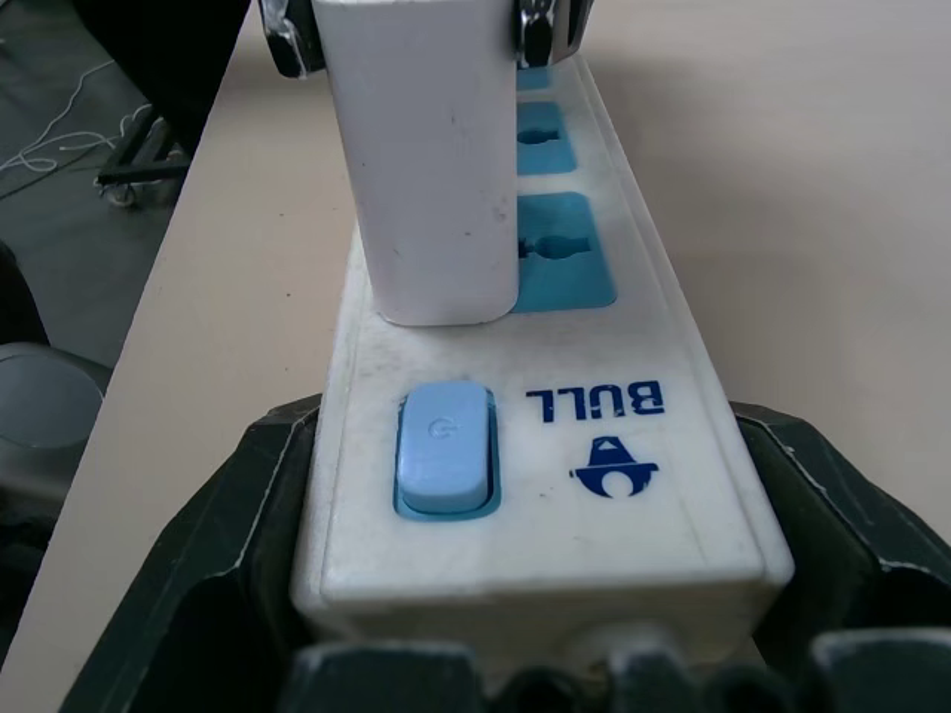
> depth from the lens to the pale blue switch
Approximately 6.7 cm.
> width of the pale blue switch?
Approximately 1.1 cm.
